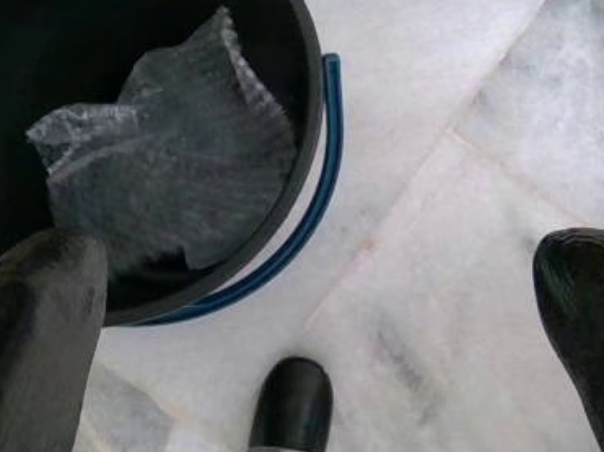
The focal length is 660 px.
<question>Could you figure out which of point (495,270) and point (189,290) is farther away?
A. point (495,270)
B. point (189,290)</question>
<answer>A</answer>
<question>Checking: how far is point (228,95) from my camera right now?
A. 29.0 centimetres
B. 60.4 centimetres
C. 125.6 centimetres</question>
<answer>B</answer>
<question>Compute the depth of point (207,425) in camera coordinates.
A. 64.2 centimetres
B. 38.7 centimetres
C. 106.6 centimetres
D. 177.0 centimetres</question>
<answer>A</answer>
<question>From point (586,361), how far is point (207,425)?
A. 27.5 centimetres
B. 59.2 centimetres
C. 12.8 centimetres</question>
<answer>B</answer>
<question>Tell me the distance from the viewpoint to point (586,361).
A. 29.8 centimetres
B. 5.1 centimetres
C. 9.2 centimetres
D. 16.6 centimetres</question>
<answer>C</answer>
<question>Depth to point (409,21), please.
A. 69.2 centimetres
B. 148.6 centimetres</question>
<answer>A</answer>
